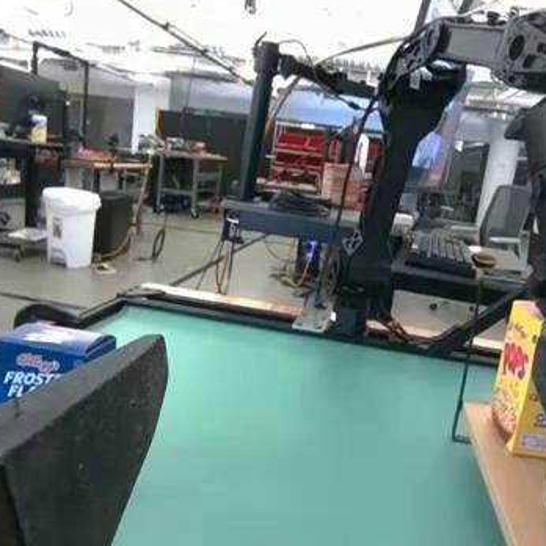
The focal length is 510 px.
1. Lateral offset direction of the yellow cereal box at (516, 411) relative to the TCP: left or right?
right
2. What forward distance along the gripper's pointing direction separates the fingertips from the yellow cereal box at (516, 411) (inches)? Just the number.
11.0
